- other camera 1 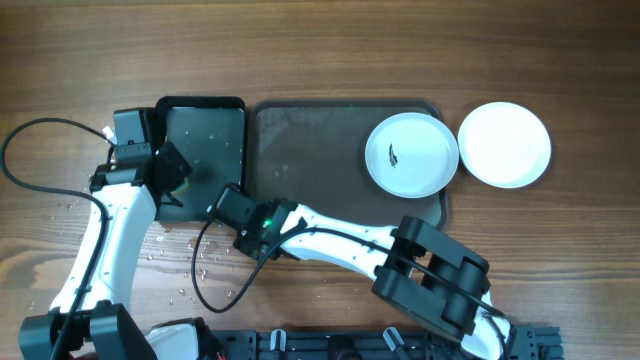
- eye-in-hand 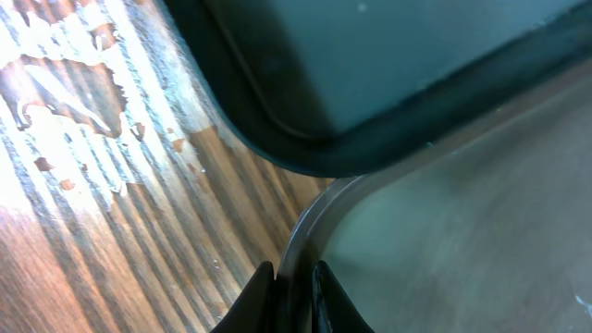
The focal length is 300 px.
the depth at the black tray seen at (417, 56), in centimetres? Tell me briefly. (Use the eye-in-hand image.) About 9.5 centimeters.
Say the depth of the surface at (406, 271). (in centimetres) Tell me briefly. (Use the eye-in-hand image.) Estimated at 10.1 centimeters.
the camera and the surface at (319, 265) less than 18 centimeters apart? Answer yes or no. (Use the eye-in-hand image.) yes
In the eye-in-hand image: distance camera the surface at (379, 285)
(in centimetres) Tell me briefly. About 10.1 centimeters.
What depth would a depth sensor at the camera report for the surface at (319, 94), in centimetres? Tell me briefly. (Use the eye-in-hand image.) Its depth is about 9.5 centimeters.
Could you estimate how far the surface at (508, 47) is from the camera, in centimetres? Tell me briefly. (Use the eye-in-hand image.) Its depth is about 9.5 centimeters.
